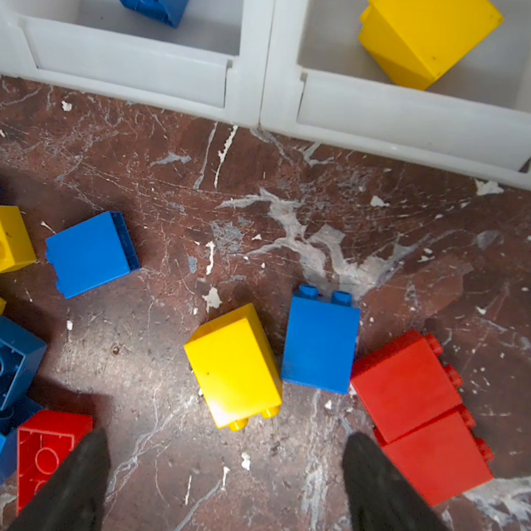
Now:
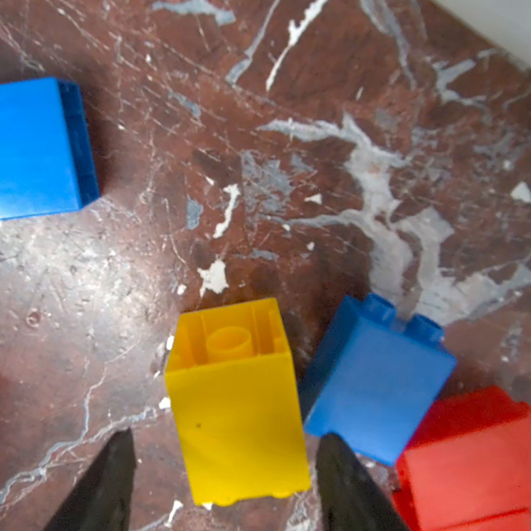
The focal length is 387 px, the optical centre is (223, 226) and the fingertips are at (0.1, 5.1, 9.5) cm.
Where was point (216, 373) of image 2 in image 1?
[209, 338]
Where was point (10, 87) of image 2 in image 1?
[89, 221]
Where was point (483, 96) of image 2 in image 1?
[332, 157]
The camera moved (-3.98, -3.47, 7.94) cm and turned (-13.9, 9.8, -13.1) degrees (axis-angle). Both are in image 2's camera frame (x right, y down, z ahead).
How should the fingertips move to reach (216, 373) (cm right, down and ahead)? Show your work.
Same point in image 1: (209, 338)
Lens distortion: small
With the camera's turn undone = (209, 338) rotated by (13.9, -9.8, 13.1) degrees = (129, 230)
Shift in y = 230 − 373 = -143 px
Pixels from centre = 230 − 226 = 4 px
Depth = (focal length × move down − pixels from centre × move ahead) ÷ shift = (387 × (-3.47) − 4 × 7.94) ÷ (-143) = (-1342.89 − 31.76) ÷ (-143) = -1374.65 ÷ (-143) = 9.6 cm
Right of the camera ≈ -0.2 cm
Down from the camera ≈ 3.4 cm
From the fingertips = (right, down, depth) − fingertips = (-0.2, 3.4, 9.6) − (0.1, 5.1, 9.5) = (-0.3, -1.7, 0.1) cm
If I closed now, would that point be between the fingertips? maybe
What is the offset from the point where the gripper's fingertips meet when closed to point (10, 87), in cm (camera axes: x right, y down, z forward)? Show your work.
Same point in image 1: (89, 221)
Lens distortion: small
With the camera's turn undone = (89, 221) rotated by (13.9, -9.8, 13.1) degrees = (18, 78)
Shift in y = 78 − 87 = -9 px, too small to triangulate
Depth ≈ 9.5 cm
Right of the camera ≈ -5.2 cm
Down from the camera ≈ -3.2 cm
From the fingertips = (right, down, depth) − fingertips = (-5.2, -3.2, 9.5) − (0.1, 5.1, 9.5) = (-5.3, -8.3, 0.0) cm
If I closed now, would that point be between the fingertips? no
